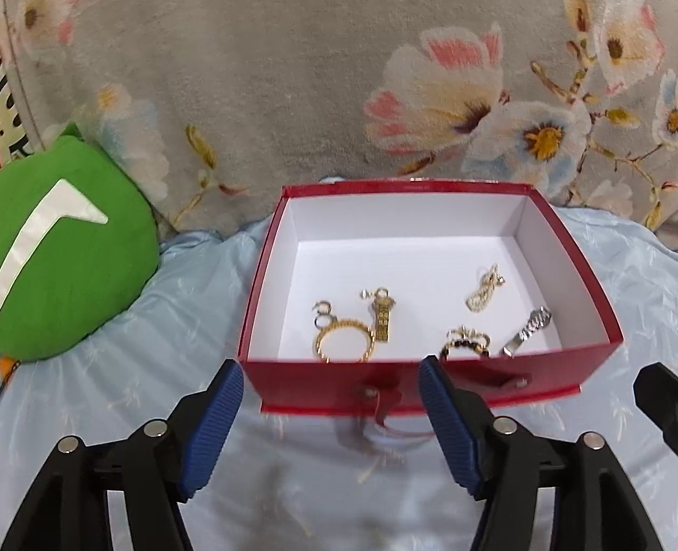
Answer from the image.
### What distance is the spot at (329, 345) from the camera at? Tell me briefly.
In this image, the depth of the spot at (329, 345) is roughly 332 mm.

### Is the spot at (415, 412) out past 200 mm from the camera?
yes

### What's the distance between the spot at (509, 219) and the spot at (329, 345)? Tell me briefly.
The spot at (509, 219) and the spot at (329, 345) are 298 mm apart.

